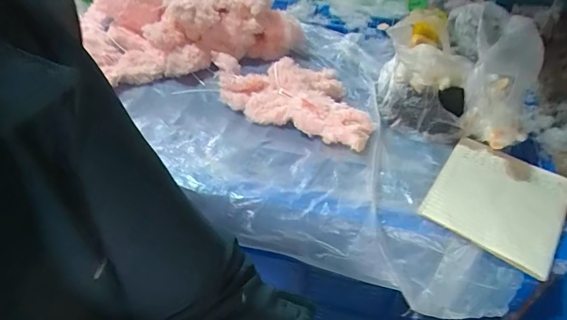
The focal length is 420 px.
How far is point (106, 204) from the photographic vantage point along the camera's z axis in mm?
225

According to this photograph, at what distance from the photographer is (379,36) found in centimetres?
92.3

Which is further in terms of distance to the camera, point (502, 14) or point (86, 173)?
point (502, 14)

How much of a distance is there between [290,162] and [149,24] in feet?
1.301

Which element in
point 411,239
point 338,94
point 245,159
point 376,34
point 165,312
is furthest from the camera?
point 376,34

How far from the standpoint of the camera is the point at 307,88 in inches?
29.14

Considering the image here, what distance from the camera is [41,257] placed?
19.5cm

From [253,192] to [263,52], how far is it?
35.1 centimetres

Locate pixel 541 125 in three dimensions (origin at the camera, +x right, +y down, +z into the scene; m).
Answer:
(0.448, -0.059, 0.735)

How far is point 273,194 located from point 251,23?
0.362m

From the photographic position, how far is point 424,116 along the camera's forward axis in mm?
689

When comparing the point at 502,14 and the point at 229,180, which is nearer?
the point at 229,180

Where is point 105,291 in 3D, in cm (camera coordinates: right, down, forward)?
(-9.9, 7.3, 23.6)

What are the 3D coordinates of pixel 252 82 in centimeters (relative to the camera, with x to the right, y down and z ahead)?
(-5.5, -13.6, 74.1)

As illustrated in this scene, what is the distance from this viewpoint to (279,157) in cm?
67.3

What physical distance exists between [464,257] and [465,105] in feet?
0.879

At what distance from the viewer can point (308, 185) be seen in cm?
62.7

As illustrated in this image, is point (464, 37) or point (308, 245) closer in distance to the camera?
point (308, 245)

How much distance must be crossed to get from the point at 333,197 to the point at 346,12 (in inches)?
19.15

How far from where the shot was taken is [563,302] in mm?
547

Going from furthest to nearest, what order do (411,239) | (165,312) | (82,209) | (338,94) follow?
1. (338,94)
2. (411,239)
3. (165,312)
4. (82,209)

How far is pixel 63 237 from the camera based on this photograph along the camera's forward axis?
202 mm

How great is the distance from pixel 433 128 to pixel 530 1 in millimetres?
728
